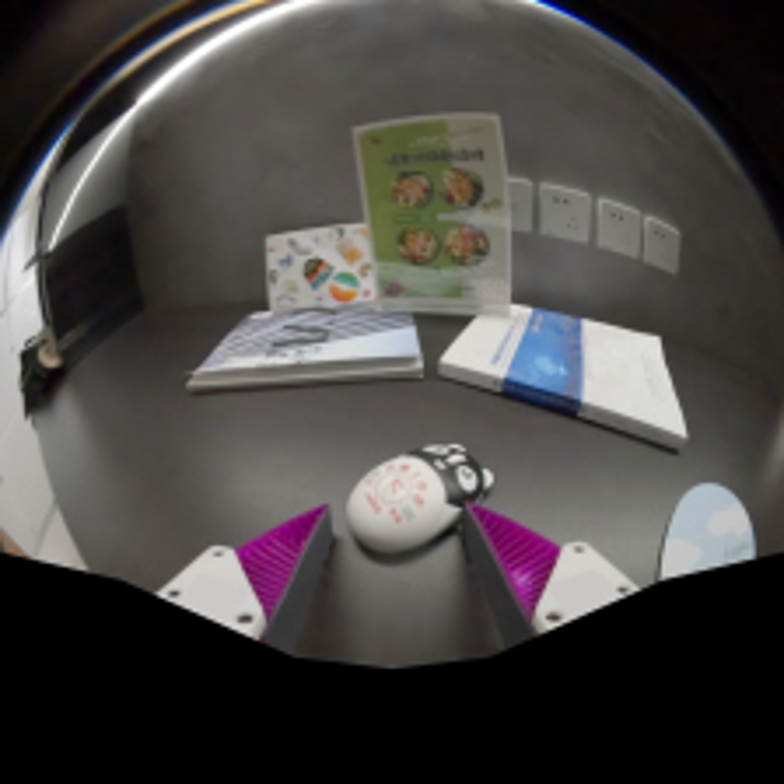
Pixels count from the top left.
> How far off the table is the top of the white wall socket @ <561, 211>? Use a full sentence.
Measured up from the table, the highest point of the white wall socket @ <561, 211> is at 22.9 centimetres.
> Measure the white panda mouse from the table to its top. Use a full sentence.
The white panda mouse stands 3.5 centimetres high.
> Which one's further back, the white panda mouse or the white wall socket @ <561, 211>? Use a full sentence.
Seen from the camera, of the white panda mouse and the white wall socket @ <561, 211> the further one is the white wall socket.
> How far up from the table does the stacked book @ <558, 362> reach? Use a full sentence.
As it sits, the stacked book @ <558, 362> is 3.2 centimetres tall.
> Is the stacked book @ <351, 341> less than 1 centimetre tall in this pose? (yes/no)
no
